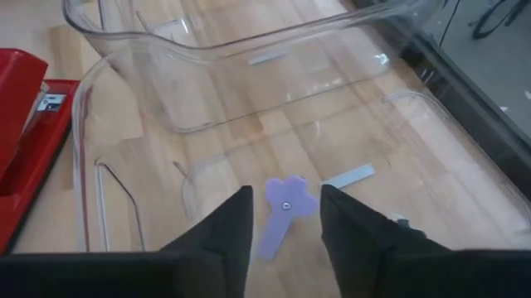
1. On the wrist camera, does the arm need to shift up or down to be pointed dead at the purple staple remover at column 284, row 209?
Down.
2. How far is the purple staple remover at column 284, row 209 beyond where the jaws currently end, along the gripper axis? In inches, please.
2.2 in.
